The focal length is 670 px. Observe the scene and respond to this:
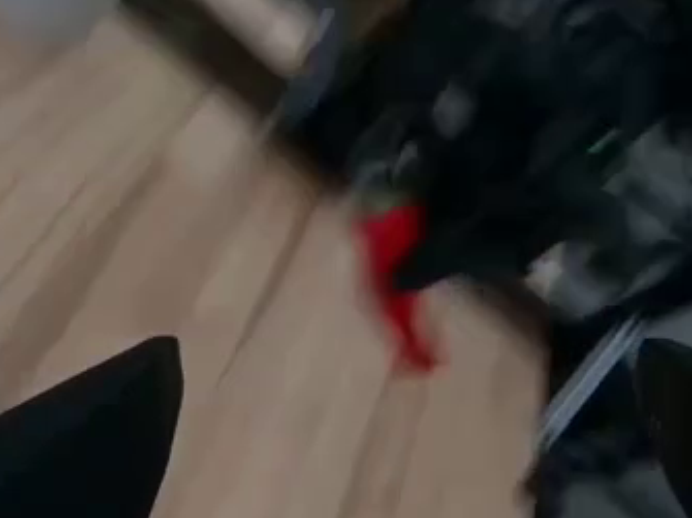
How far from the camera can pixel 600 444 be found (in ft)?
2.83

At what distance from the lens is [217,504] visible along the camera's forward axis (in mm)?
459

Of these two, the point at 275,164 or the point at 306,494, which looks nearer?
the point at 306,494

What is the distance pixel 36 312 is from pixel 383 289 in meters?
0.24

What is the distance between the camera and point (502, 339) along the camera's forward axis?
734mm

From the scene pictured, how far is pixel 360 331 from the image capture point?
2.000ft

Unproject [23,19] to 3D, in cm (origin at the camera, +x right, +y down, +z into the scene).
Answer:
(-25.7, -19.1, 53.2)

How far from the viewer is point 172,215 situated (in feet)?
1.76

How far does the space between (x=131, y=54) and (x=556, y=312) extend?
0.54 metres

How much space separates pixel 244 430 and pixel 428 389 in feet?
0.67

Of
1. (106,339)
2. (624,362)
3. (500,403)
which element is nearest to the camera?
(106,339)

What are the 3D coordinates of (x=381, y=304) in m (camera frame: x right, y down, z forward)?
(0.019, 0.024, 0.361)

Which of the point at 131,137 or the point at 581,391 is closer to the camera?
the point at 131,137

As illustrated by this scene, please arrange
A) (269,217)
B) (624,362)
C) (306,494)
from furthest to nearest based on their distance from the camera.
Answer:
(624,362)
(269,217)
(306,494)

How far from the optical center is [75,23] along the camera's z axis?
554 millimetres

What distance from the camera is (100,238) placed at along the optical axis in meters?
0.49

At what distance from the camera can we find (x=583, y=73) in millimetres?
319

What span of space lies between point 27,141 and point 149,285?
0.14 m

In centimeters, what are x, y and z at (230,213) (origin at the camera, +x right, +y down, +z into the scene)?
(-9.9, -3.9, 57.5)

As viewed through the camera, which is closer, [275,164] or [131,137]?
[131,137]

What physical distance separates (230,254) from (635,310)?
439 millimetres

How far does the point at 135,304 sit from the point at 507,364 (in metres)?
0.41

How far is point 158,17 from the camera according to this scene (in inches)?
24.54
